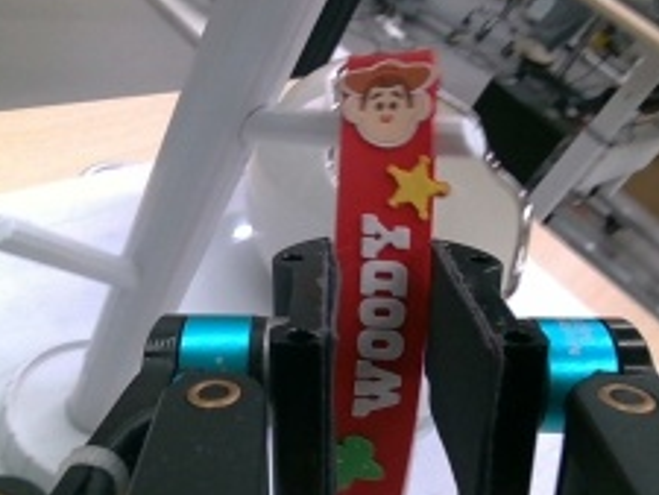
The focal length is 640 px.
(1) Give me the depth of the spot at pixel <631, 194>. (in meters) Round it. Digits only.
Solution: 2.80
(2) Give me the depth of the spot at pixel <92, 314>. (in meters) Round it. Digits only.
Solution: 0.25
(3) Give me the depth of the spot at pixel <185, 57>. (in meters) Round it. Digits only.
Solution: 1.92
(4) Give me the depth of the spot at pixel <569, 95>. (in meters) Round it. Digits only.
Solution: 3.23
